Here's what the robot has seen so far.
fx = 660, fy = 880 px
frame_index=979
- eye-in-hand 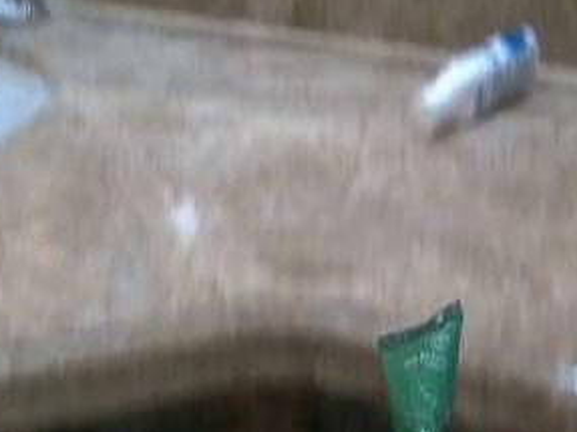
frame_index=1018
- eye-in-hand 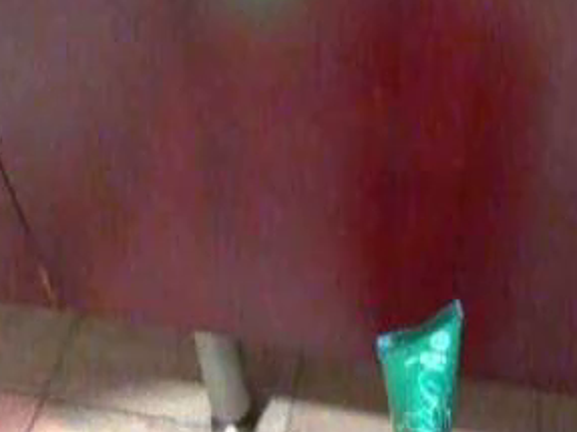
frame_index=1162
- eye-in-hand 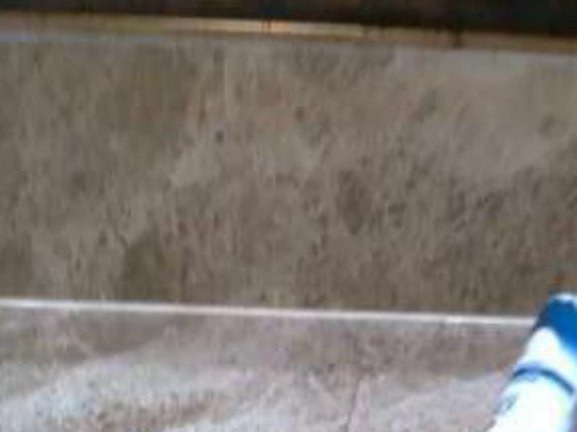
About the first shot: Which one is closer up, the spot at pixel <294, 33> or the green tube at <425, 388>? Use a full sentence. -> Comparing how far the spot at pixel <294, 33> and the green tube at <425, 388> are from the camera, the nearer is the green tube at <425, 388>.
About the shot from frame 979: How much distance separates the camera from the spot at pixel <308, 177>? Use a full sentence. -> The distance from the camera to the spot at pixel <308, 177> is 50.1 centimeters.
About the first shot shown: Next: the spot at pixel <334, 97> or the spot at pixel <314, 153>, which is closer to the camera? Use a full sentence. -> Comparing how far the spot at pixel <334, 97> and the spot at pixel <314, 153> are from the camera, the nearer is the spot at pixel <314, 153>.
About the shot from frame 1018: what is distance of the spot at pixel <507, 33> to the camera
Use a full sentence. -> The spot at pixel <507, 33> appears at a camera distance of 37.2 centimeters.
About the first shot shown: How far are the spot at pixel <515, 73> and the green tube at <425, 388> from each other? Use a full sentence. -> The straight-line distance between the spot at pixel <515, 73> and the green tube at <425, 388> is 39.4 centimeters.
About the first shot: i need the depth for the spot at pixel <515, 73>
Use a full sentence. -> The scene depth at the spot at pixel <515, 73> is 55.8 centimeters.
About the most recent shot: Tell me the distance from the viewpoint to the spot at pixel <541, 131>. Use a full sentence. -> The spot at pixel <541, 131> lies at roughly 35.4 centimeters from the camera.
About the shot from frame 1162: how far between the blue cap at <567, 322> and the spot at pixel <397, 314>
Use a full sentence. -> The spot at pixel <397, 314> lies at a distance from the blue cap at <567, 322> of about 11.2 centimeters.
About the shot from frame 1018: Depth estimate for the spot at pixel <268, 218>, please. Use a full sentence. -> The image puts the spot at pixel <268, 218> at a depth of 50.5 centimeters.
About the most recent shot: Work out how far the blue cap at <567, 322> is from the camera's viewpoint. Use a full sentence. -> As far as I can tell, the blue cap at <567, 322> is 30.5 centimeters from the camera.
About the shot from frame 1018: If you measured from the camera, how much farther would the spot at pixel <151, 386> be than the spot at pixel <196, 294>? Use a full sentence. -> Depth-wise, the spot at pixel <151, 386> exceeds the spot at pixel <196, 294> by 25.7 centimeters.
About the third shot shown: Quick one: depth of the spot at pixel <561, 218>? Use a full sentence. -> In camera coordinates, the spot at pixel <561, 218> has a depth of 36.3 centimeters.
